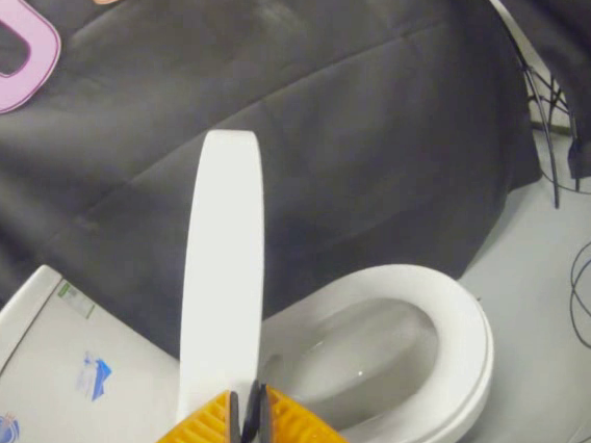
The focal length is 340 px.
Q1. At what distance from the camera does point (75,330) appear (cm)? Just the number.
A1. 37.8

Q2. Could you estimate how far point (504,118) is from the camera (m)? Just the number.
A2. 0.755

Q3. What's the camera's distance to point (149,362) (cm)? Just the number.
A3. 46.3

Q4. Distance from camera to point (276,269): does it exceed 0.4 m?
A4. Yes

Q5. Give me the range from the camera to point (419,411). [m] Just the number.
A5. 0.293

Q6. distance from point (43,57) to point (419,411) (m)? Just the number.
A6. 0.937

